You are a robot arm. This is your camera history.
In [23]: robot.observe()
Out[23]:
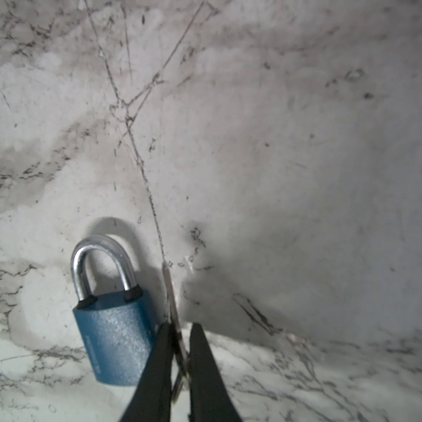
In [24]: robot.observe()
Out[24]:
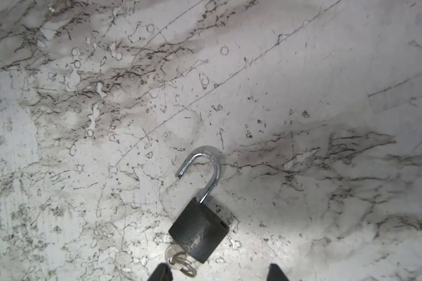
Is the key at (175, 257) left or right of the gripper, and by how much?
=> left: 31 mm
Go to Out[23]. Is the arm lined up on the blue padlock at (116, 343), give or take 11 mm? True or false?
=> false
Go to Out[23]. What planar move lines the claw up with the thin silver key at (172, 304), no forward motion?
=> left: 3 mm, up: 3 mm
